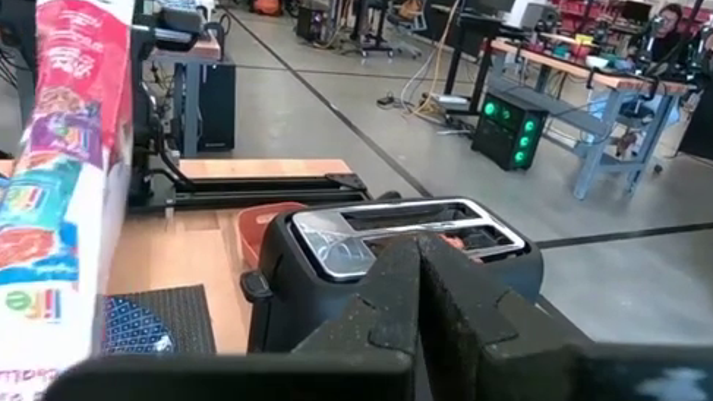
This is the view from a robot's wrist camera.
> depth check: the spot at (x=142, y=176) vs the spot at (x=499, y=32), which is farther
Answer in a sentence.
The spot at (x=499, y=32) lies farther out.
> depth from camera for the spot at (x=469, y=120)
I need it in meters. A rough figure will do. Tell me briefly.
Maybe 4.2 m.
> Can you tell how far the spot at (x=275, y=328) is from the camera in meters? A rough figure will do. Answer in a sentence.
It's 0.4 m away.
